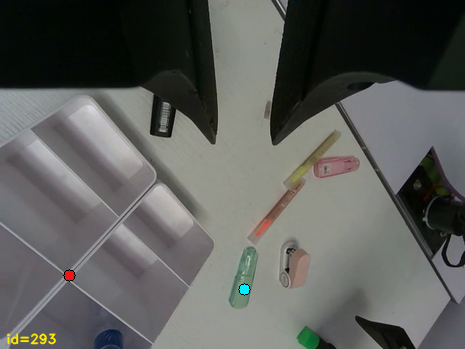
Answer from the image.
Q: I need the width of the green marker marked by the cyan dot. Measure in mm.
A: 25 mm
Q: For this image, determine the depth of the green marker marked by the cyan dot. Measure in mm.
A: 396 mm
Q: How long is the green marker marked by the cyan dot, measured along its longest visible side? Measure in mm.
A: 89 mm
